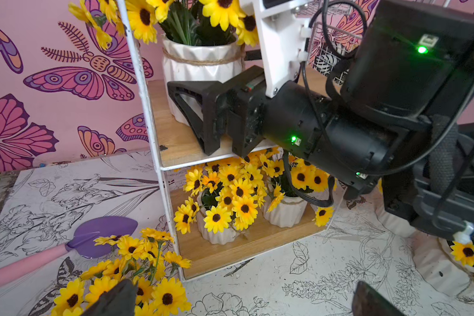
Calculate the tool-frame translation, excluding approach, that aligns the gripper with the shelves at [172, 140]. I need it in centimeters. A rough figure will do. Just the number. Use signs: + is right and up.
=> [-8, 1]
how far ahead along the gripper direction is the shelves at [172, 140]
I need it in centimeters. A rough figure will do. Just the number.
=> 16
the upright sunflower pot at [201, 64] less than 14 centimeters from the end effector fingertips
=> no
